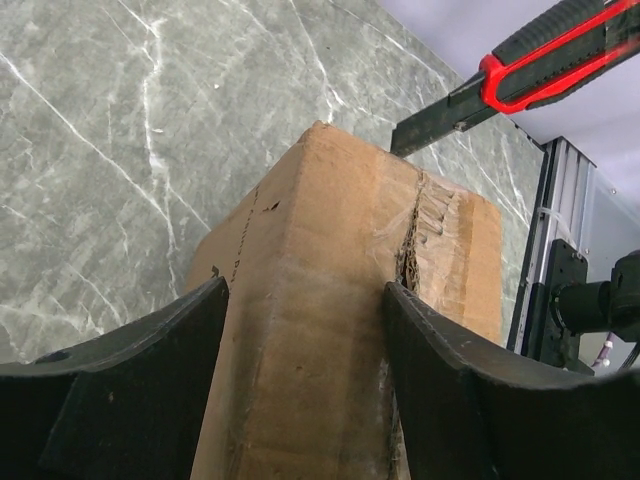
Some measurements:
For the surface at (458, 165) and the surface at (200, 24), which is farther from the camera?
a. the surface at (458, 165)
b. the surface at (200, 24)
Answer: a
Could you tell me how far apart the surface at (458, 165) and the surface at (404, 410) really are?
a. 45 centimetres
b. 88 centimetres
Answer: a
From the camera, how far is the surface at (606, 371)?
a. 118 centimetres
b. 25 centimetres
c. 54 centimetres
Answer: c
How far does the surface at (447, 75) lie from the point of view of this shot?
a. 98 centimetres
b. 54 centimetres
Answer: b
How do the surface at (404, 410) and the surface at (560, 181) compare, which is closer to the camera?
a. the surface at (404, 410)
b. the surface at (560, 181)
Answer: a
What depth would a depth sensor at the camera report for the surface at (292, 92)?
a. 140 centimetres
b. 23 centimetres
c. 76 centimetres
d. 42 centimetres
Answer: d
